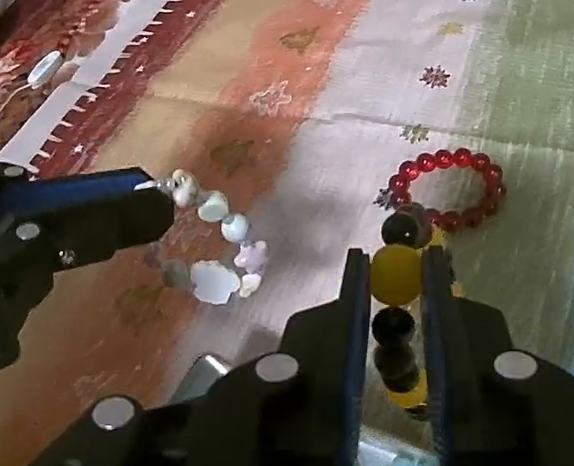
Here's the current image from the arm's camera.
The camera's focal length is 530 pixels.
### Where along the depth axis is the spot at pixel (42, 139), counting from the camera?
0.498 m

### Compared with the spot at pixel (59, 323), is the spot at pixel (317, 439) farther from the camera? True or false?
false

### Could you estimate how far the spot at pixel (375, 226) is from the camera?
0.341 m

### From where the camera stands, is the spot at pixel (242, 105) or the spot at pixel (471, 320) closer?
the spot at pixel (471, 320)

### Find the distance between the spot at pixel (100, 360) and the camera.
0.341 m

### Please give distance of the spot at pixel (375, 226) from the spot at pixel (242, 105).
0.171 m

